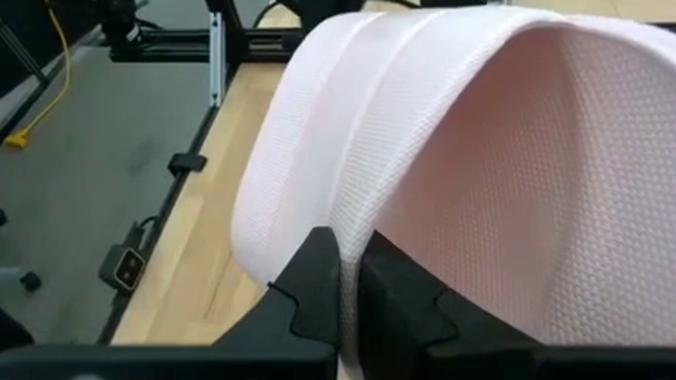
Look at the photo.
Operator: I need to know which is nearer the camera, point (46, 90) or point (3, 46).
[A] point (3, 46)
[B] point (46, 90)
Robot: A
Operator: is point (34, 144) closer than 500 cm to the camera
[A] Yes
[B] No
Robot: A
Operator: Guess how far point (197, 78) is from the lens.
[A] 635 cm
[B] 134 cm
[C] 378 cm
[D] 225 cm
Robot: D
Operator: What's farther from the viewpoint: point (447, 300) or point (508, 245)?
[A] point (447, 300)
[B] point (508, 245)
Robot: B
